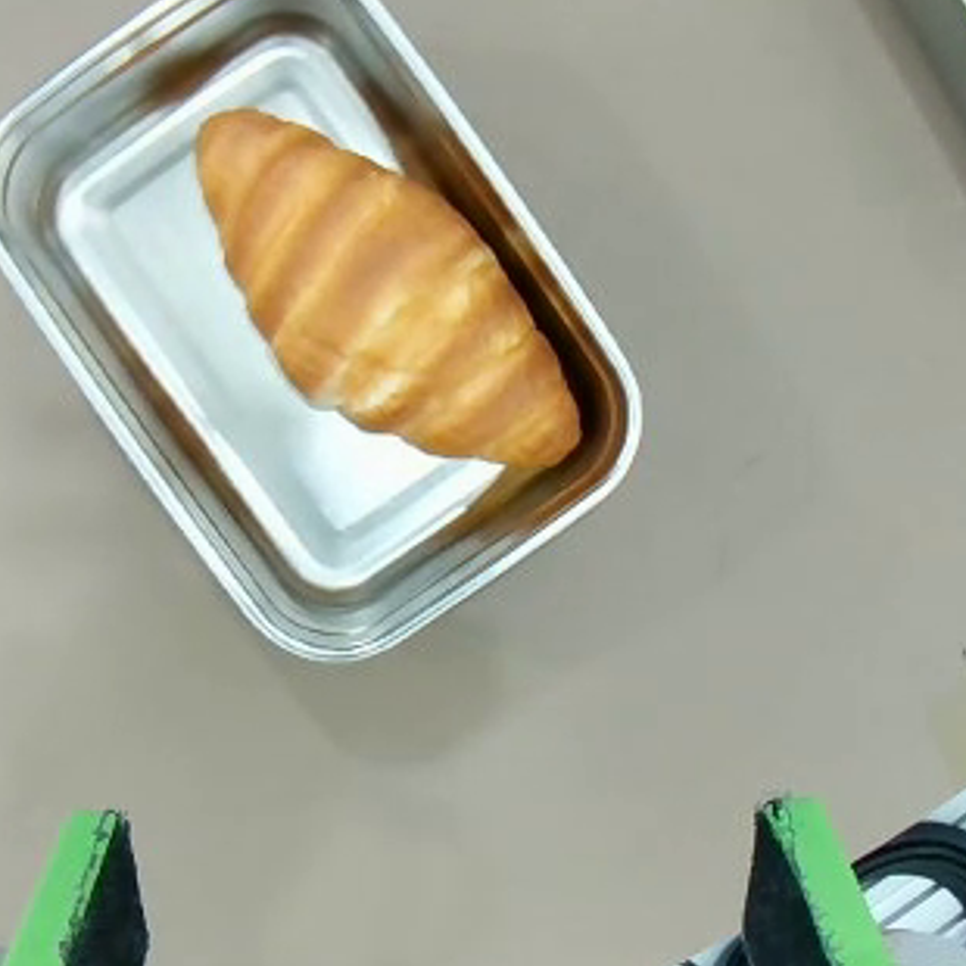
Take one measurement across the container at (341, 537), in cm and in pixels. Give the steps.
Actual size ≈ 13.3 cm
Edge pixels: (117, 436), (497, 170)
Apparent size = √((497 - 117)² + (436 - 170)²) = 464 px
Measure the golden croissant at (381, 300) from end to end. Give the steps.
Actual size ≈ 12.1 cm
Edge pixels: (265, 114), (477, 455)
Apparent size = √((477 - 265)² + (455 - 114)²) = 402 px
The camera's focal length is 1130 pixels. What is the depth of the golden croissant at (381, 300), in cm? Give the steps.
Distance from the camera = focal length · actual size / apparent size = 1130 · 12.1 / 402 = 34.0 cm
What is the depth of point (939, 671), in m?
0.385
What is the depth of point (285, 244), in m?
0.316
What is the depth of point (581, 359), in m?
0.328
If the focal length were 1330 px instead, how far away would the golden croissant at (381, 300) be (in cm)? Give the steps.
Distance from the camera = focal length · actual size / apparent size = 1330 · 12.1 / 402 = 40.0 cm
